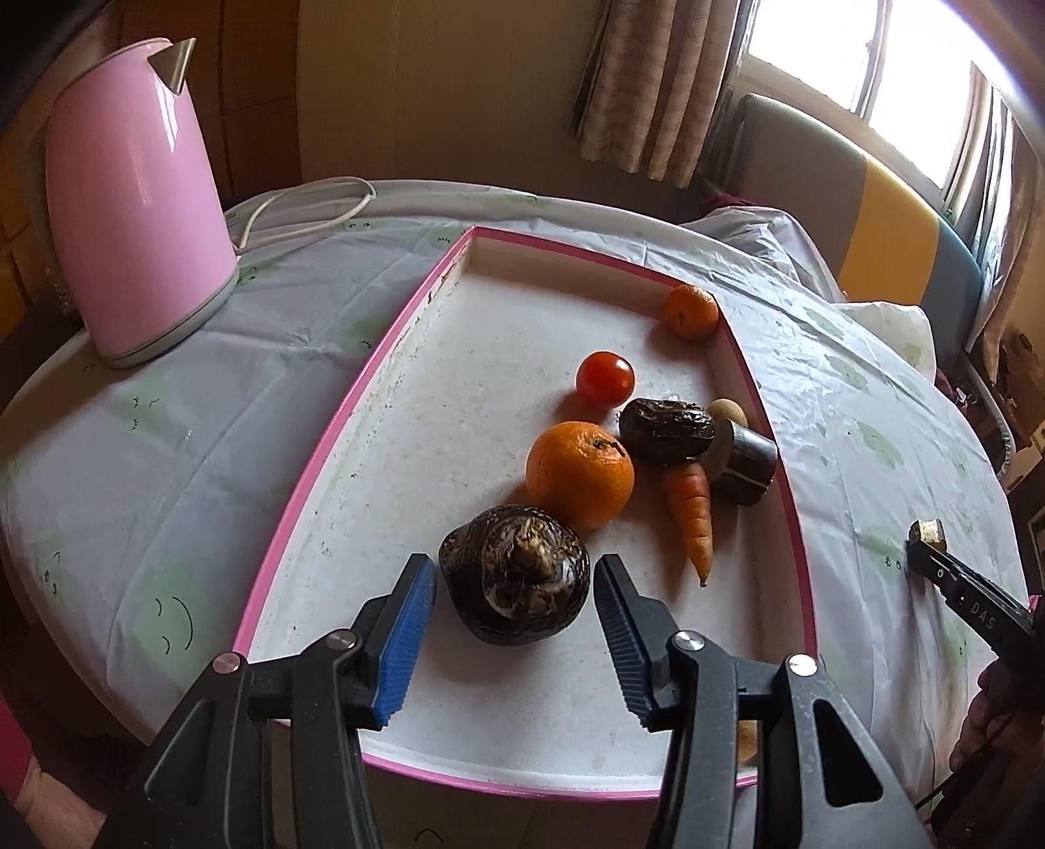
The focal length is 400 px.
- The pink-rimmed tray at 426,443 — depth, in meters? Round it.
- 0.17 m
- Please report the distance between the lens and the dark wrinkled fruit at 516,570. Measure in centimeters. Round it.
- 11 cm
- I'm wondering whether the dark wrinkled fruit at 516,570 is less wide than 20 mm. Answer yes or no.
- No
